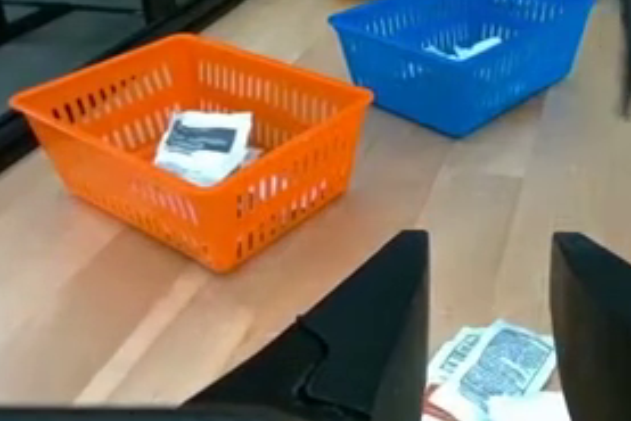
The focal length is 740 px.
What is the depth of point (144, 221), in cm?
35.8
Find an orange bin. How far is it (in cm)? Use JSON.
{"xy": [197, 144], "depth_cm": 38.6}
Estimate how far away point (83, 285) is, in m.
0.335
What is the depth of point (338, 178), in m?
0.383
